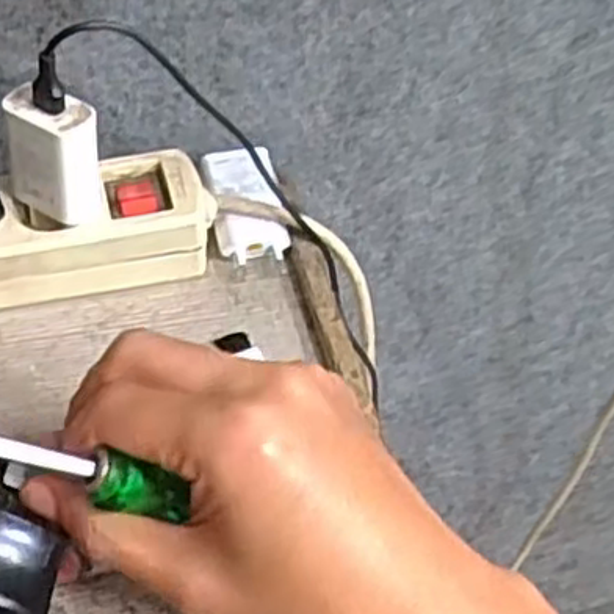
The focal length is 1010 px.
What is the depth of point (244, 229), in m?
0.507
